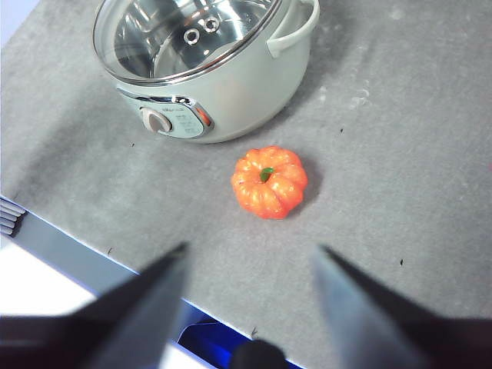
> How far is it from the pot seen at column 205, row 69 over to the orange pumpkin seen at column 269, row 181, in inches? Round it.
5
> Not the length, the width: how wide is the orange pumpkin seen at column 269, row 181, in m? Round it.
0.08
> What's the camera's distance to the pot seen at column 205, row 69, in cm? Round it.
34
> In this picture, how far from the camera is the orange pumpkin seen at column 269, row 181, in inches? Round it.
14
